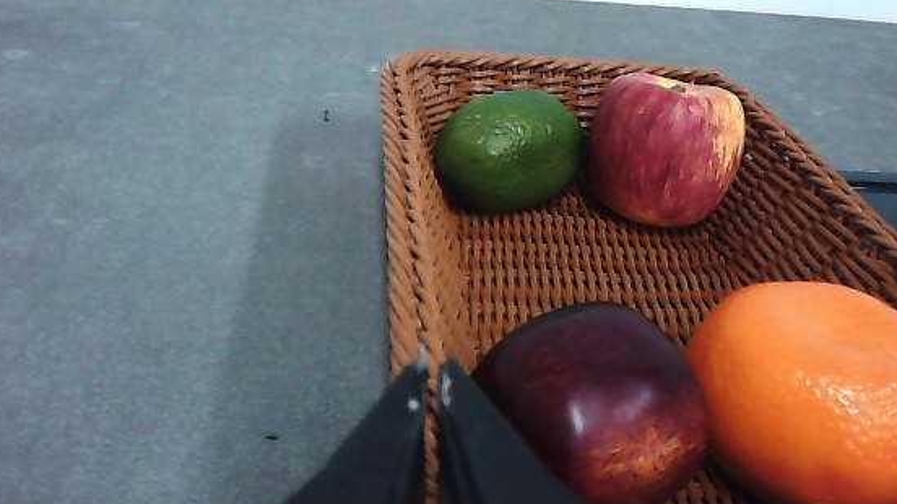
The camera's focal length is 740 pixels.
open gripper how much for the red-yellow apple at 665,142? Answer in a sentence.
The breadth of the red-yellow apple at 665,142 is about 0.069 m.
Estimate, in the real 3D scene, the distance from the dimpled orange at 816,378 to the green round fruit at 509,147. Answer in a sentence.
Going straight from the dimpled orange at 816,378 to the green round fruit at 509,147 covers 0.165 m.
